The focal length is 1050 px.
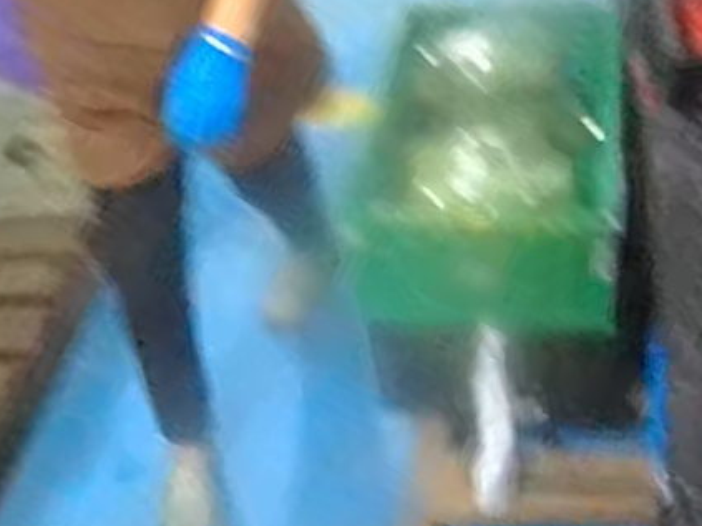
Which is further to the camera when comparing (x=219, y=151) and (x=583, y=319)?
(x=219, y=151)

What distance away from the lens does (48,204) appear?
2.170 metres

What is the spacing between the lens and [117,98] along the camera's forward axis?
1.444 metres

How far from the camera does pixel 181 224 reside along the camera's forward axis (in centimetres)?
178.4

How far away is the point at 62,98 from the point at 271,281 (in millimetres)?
548

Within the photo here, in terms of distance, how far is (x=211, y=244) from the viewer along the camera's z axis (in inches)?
71.24

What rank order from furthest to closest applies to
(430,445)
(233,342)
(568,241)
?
(233,342), (430,445), (568,241)

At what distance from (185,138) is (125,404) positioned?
2.387 ft

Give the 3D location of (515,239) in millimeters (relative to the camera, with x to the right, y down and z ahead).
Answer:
(230, -33, 1456)

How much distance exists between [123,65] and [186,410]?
678 mm

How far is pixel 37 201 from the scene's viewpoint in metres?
2.147

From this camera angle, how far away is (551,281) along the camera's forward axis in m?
1.443

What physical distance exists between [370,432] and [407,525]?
0.158 m

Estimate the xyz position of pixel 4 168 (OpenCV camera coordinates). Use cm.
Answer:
(-66.6, -18.5, 211.1)

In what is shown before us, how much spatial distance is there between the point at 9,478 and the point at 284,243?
597 mm

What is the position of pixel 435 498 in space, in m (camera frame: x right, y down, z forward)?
(0.131, 0.357, 1.608)

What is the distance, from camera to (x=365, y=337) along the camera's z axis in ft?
5.574

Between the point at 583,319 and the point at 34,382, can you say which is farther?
the point at 34,382

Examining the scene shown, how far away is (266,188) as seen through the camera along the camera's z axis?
181.0cm

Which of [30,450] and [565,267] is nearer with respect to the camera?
[565,267]

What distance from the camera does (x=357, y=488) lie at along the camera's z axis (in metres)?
1.729

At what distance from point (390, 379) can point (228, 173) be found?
1.433 feet

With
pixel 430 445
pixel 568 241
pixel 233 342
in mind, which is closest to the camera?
pixel 568 241
